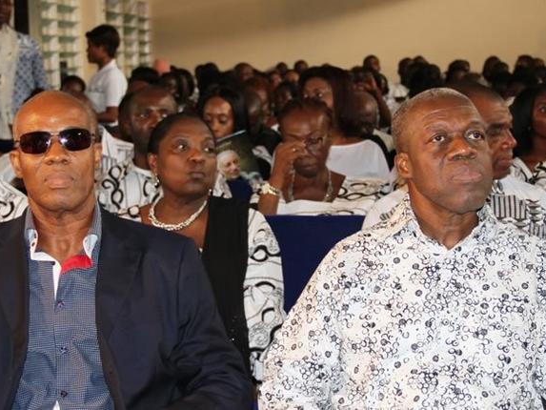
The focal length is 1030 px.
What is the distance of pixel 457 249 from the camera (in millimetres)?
2422

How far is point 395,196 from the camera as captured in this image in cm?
361

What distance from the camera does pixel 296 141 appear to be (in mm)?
4636

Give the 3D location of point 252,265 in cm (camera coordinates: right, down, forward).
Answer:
(-7, 21, 350)

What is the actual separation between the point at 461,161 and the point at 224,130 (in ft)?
12.7

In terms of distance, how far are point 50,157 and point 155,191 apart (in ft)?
7.22

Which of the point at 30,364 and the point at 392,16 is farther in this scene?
the point at 392,16

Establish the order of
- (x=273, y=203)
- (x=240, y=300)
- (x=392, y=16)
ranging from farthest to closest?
(x=392, y=16) > (x=273, y=203) > (x=240, y=300)

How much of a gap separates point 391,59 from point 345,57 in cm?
85

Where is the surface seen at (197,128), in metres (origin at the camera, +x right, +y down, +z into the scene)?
(-0.29, -0.29, 3.90)

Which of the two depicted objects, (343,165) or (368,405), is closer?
(368,405)

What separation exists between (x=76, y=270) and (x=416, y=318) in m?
0.82

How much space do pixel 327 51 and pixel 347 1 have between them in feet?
3.30

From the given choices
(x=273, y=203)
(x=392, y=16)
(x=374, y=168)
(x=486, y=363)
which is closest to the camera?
(x=486, y=363)

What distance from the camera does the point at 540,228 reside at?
3.26m

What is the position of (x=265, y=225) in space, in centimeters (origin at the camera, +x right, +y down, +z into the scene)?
(-3, 7, 357)

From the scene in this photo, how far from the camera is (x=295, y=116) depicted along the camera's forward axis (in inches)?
183

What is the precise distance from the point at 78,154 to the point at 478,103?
1.51 metres

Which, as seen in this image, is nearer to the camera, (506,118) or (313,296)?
(313,296)

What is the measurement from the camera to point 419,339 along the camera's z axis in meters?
2.36

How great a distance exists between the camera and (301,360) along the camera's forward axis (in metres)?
2.44

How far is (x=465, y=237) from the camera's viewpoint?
2.46 meters

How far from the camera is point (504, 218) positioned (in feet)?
11.0
